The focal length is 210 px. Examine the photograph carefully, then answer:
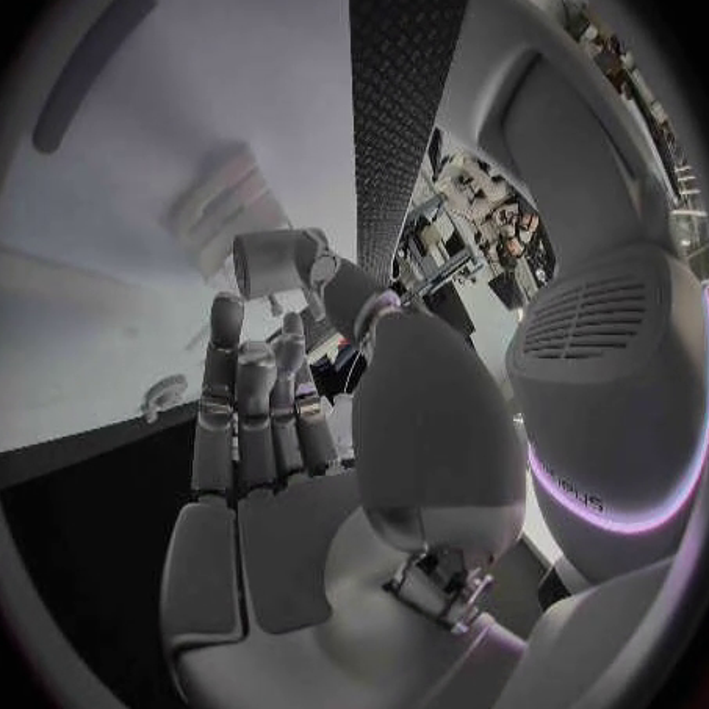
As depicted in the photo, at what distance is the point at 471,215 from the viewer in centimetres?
180.2

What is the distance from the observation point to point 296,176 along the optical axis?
0.386 ft

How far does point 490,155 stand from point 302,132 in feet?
0.873

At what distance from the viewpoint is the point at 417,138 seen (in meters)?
0.156

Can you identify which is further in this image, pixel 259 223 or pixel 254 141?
pixel 259 223

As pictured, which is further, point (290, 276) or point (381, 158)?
point (381, 158)

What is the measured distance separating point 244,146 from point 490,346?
3327 millimetres

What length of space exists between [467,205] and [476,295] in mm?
1156

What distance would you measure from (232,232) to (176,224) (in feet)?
0.135

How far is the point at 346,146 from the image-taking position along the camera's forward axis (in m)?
0.120

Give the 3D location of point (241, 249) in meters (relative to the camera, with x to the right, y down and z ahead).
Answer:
(-0.063, -0.047, 0.102)

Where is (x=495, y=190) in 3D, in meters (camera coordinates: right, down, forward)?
(1.319, -1.204, 1.475)

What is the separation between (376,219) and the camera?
0.838 ft

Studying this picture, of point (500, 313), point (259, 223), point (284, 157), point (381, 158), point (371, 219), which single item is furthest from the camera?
point (500, 313)

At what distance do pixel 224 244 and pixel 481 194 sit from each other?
94.02 inches

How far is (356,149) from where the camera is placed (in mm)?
132

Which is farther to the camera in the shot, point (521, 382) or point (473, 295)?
point (473, 295)

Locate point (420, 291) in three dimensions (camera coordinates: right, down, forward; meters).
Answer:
(0.377, -0.285, 1.151)

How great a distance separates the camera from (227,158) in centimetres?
7.7

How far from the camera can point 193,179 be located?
0.072 metres

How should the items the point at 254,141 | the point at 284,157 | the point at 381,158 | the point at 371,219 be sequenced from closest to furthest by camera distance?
the point at 254,141 < the point at 284,157 < the point at 381,158 < the point at 371,219

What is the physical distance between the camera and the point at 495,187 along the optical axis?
1465 mm

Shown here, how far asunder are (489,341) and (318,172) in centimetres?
324.6
